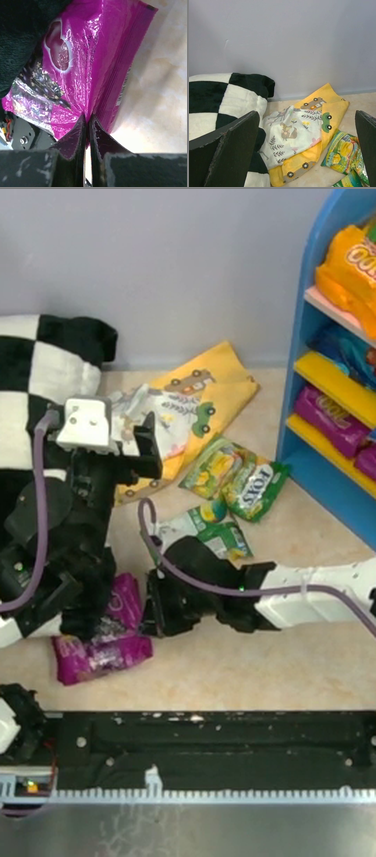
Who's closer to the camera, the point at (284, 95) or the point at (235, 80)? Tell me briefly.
The point at (235, 80), by the look of it.
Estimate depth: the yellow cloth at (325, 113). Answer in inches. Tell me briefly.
Approximately 23.9 in.
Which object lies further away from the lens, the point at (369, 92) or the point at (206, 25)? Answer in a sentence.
The point at (369, 92) is the more distant one.
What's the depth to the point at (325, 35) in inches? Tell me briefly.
22.6 in.
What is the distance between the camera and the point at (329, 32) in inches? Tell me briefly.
Somewhere near 22.3 in.
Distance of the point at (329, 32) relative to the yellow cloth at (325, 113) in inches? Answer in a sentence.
I get 11.3 in.
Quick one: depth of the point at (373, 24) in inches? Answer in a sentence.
The camera is 21.5 in from the point at (373, 24).
